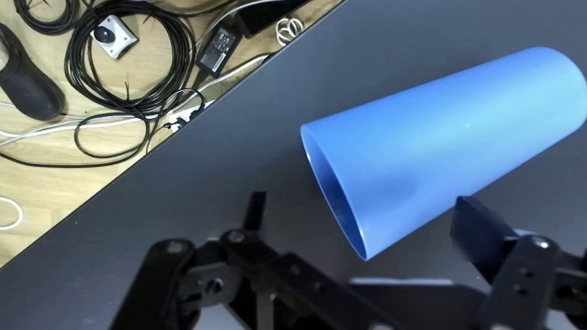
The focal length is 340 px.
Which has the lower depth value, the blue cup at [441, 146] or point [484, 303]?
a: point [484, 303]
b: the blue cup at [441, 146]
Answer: a
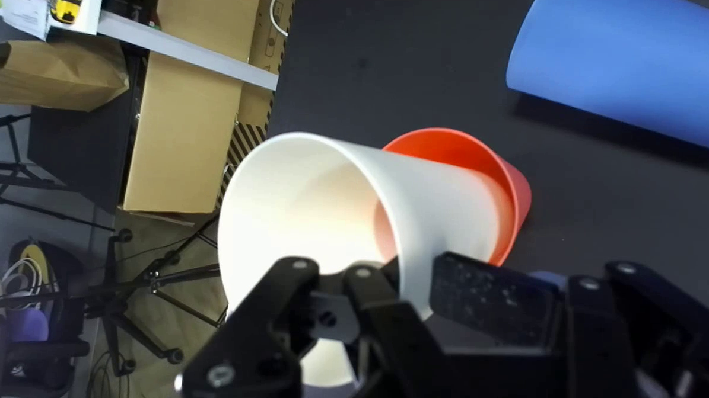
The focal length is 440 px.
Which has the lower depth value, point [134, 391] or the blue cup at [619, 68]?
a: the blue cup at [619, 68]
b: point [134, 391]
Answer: a
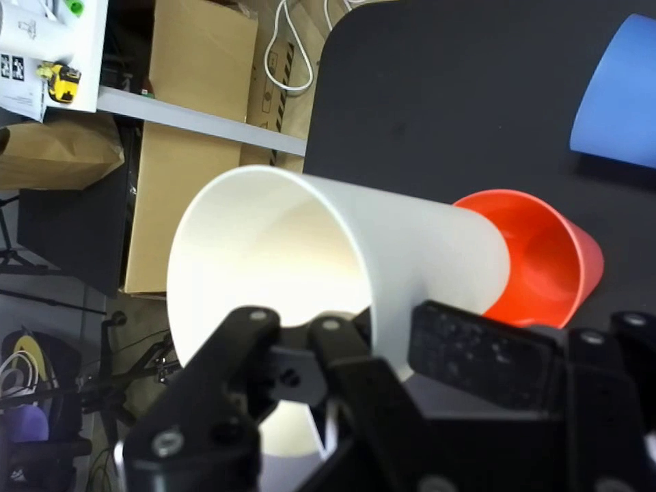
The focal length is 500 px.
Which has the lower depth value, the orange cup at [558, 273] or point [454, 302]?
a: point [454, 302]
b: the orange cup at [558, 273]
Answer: a
